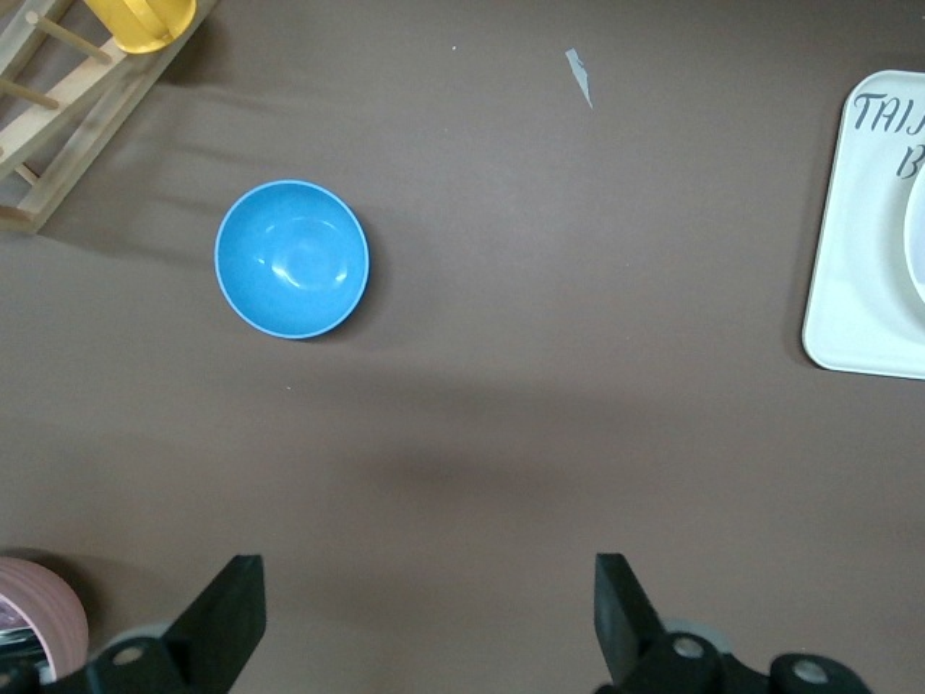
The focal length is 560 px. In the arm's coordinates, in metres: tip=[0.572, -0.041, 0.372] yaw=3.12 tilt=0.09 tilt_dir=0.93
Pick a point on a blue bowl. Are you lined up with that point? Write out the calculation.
Blue bowl: at (291, 245)
Spot straight below the gripper: (477, 355)
Gap right in the image ≈ -0.169 m
Gap up in the image ≈ 0.106 m
Image right, in the arm's axes = (cos(yaw), sin(yaw)) = (cos(3.12), sin(3.12)) = (-1.000, 0.022)
Image up, in the arm's axes = (-sin(yaw), cos(yaw)) = (-0.022, -1.000)
Move = gap right · image right + gap up · image up = -0.169 · (-1.000, 0.022) + 0.106 · (-0.022, -1.000) = (0.167, -0.110) m
Goal = tip + move = (0.572, -0.041) + (0.167, -0.110) = (0.739, -0.151) m
Distance to move = √(0.167² + (-0.110)²) = 0.200 m
Lined up (within 0.02 m)? 0.200 ≥ 0.02, so no
